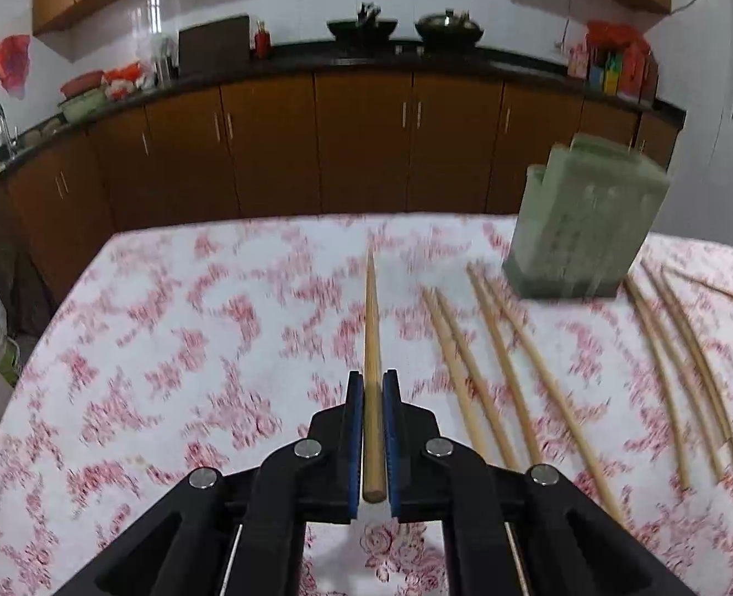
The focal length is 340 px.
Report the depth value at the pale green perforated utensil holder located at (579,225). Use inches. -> ~9.0in.
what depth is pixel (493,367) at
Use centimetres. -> ~23.1cm.
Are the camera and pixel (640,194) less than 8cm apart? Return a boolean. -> False
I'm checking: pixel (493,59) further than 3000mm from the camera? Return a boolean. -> False
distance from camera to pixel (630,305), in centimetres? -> ~27.7cm.
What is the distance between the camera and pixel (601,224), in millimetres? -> ~226mm.
